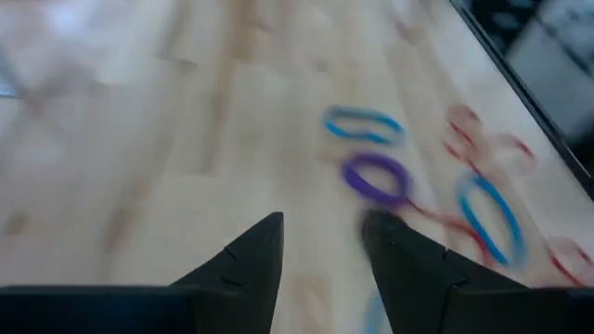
How much farther than the spot at pixel (96,209) is the spot at pixel (165,146) from the camera? Use m. Reply in plain English.
The spot at pixel (165,146) is 0.04 m farther back.

does the spot at pixel (515,81) exceed 0.64 m in distance from the camera
(yes/no)
no

Could you estimate how far the spot at pixel (329,40) is from the camera? Use m. Reply in plain English.
It's about 0.38 m away.

Let me know the depth of the spot at pixel (193,37). Use m. Reply in plain English.
That's 0.36 m.

